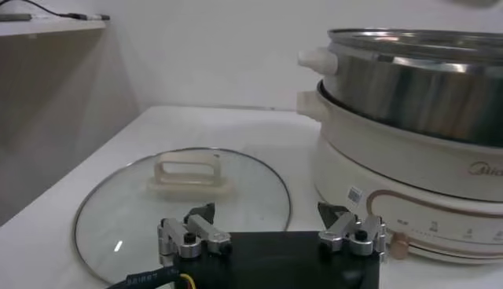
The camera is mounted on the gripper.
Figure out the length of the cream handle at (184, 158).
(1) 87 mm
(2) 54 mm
1
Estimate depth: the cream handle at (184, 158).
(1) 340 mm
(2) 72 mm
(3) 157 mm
1
